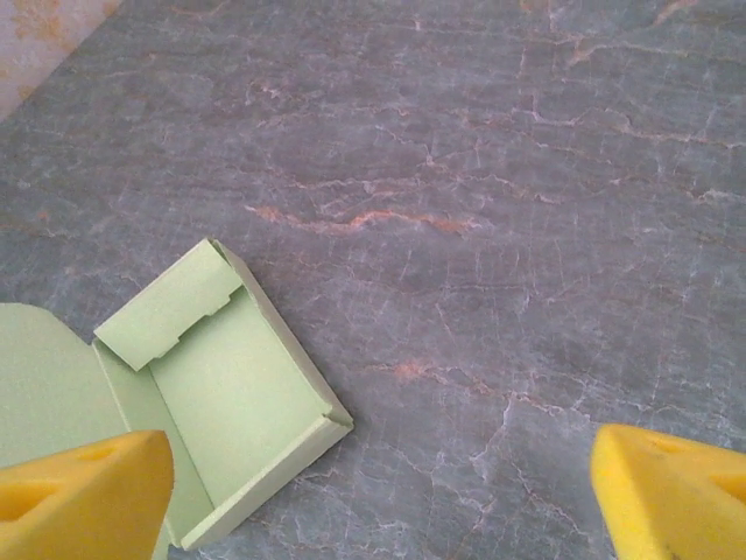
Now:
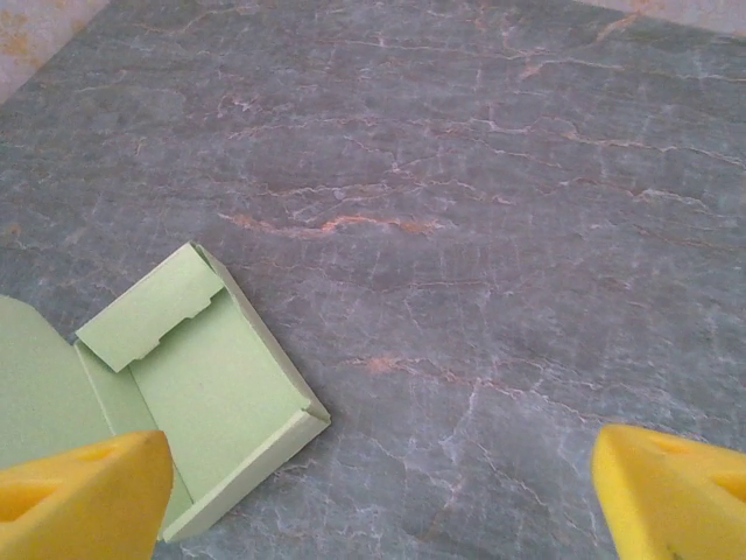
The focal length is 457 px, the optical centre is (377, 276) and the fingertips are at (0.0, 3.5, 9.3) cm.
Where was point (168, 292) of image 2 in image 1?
[187, 288]
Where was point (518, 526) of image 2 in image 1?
[554, 555]
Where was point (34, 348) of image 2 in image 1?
[49, 349]
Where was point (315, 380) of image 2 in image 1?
[339, 385]
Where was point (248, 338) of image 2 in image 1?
[268, 339]
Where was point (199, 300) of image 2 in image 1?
[218, 297]
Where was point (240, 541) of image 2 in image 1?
[259, 549]
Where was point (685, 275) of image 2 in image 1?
out of view
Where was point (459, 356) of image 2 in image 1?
[494, 366]
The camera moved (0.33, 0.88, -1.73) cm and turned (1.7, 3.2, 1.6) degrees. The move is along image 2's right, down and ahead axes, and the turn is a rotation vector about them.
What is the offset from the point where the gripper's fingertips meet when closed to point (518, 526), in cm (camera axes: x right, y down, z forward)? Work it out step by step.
Same point in image 1: (554, 555)
Lens distortion: small
Corrected for the turn = (554, 555) rotated by (-1.7, -3.2, -1.6) degrees = (536, 563)
Disparity in y = 563 − 526 = 37 px
Pixels from centre = 563 − 276 = 287 px
Depth = (focal length × move down − pixels from centre × move ahead) ÷ disparity = (457 × 0.88 − 287 × (-1.73)) ÷ 37 = (402.16 − (-496.51)) ÷ 37 = 898.67 ÷ 37 = 24.3 cm
Right of the camera = (x − centre x) × depth ÷ focal length = (518 − 377) × 24.3 ÷ 457 = 7.5 cm
Down from the camera = (y − centre y) × depth ÷ focal length = (526 − 276) × 24.3 ÷ 457 = 13.3 cm
From the fingertips = (right, down, depth) − fingertips = (7.5, 13.3, 24.3) − (0.0, 3.5, 9.3) = (7.5, 9.8, 15.0) cm
Between the fingers? no
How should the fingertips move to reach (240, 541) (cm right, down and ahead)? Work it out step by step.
Same point in image 1: (259, 549)
Lens distortion: small
Corrected for the turn = (259, 549) rotated by (-1.7, -3.2, -1.6) degrees = (237, 576)
Disparity in y = 576 − 541 = 35 px
Pixels from centre = 576 − 276 = 300 px
Depth = (focal length × move down − pixels from centre × move ahead) ÷ disparity = (457 × 0.88 − 300 × (-1.73)) ÷ 35 = (402.16 − (-519)) ÷ 35 = 921.16 ÷ 35 = 26.3 cm
Right of the camera ≈ -8.0 cm
Down from the camera ≈ 15.5 cm
From the fingertips = (right, down, depth) − fingertips = (-8.0, 15.5, 26.3) − (0.0, 3.5, 9.3) = (-8.0, 12.0, 17.0) cm
Between the fingers? no
